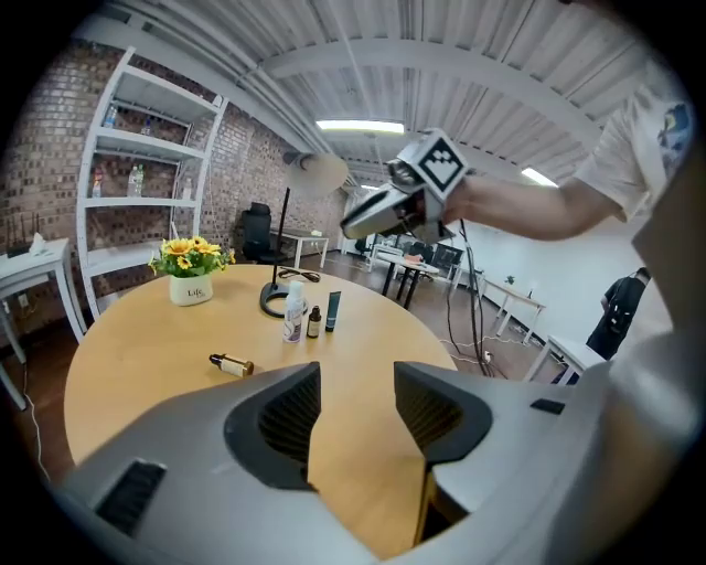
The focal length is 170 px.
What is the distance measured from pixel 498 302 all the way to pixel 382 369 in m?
5.087

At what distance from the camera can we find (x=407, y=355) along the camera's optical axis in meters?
0.402

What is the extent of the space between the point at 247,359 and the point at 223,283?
1.268 feet

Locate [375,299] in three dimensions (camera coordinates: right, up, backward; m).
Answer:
(0.081, -0.099, -0.726)

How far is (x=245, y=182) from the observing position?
2.033 metres

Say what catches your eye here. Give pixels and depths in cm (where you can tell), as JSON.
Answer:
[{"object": "dark slim tube bottle", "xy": [334, 312], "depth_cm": 42.0}, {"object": "small brown glass bottle", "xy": [313, 321]}, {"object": "white plastic bottle", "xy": [292, 312], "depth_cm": 32.9}]

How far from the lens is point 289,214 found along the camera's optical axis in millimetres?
3333

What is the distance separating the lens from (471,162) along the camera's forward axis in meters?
2.203

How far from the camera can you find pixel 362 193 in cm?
517.3

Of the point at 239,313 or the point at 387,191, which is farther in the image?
the point at 239,313

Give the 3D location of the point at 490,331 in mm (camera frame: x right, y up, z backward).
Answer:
(2467, -1015, -2527)

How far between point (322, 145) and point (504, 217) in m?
3.832

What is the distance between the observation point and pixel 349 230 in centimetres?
22.7

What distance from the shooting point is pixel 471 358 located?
1732 mm

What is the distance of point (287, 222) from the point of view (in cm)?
335.2

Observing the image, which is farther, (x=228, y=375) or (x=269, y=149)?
(x=269, y=149)

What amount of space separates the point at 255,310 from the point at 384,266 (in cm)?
512.2

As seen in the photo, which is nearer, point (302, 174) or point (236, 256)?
point (302, 174)
